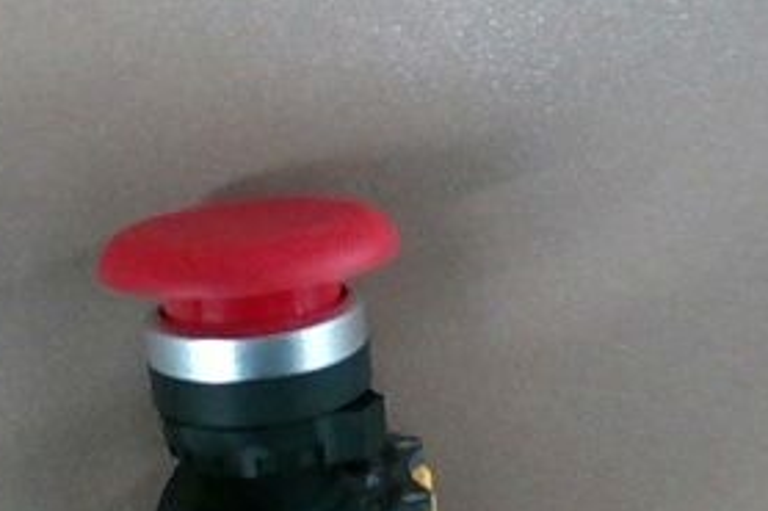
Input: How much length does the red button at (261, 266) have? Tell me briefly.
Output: 4.0 cm.
